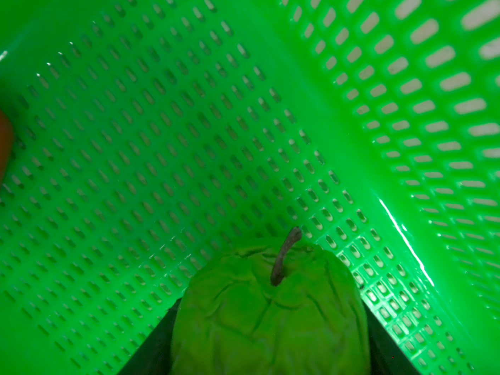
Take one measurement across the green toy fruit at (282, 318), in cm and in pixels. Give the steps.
Actual size ~ 5.5 cm
Endpoints: (176, 318), (366, 318)
Size in the image = 366 - 176 = 190 px
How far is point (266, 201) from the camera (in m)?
0.118
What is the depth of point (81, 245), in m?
0.118
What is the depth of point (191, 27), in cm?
10.7
